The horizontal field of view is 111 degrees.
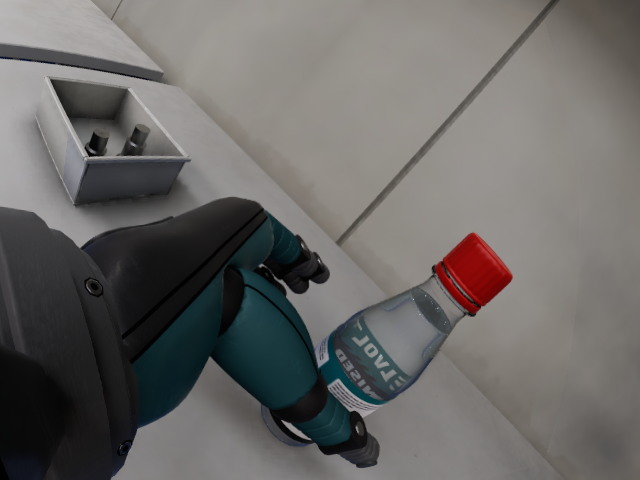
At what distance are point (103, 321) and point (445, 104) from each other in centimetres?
53.0

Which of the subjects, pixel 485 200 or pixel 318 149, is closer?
pixel 485 200

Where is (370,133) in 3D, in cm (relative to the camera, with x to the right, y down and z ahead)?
(8.3, -17.6, 52.1)

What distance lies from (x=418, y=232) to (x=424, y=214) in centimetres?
3.1

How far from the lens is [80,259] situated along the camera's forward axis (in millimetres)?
50

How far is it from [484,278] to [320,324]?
0.22 meters

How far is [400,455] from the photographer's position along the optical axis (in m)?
0.26

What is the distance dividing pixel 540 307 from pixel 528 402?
0.20m

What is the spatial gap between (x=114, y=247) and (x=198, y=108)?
23.74 inches

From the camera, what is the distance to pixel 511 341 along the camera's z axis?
1.588ft

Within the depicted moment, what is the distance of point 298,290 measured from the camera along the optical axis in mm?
219

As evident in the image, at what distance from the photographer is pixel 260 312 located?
0.288 feet

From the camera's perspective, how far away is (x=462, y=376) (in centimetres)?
46.8

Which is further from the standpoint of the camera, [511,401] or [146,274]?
[511,401]

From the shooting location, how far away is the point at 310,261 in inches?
7.38

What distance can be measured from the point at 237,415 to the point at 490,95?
0.53 metres

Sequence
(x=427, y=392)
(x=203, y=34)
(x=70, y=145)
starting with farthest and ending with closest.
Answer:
(x=203, y=34)
(x=427, y=392)
(x=70, y=145)

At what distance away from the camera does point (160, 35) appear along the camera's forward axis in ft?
2.18

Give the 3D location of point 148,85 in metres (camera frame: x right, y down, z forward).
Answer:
(-0.314, -0.283, 0.504)

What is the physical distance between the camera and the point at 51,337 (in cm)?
3.3

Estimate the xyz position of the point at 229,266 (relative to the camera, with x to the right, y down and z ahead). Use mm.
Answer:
(-27, 8, 97)

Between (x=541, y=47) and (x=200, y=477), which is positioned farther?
(x=541, y=47)

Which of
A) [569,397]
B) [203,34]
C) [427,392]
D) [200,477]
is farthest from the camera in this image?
[203,34]
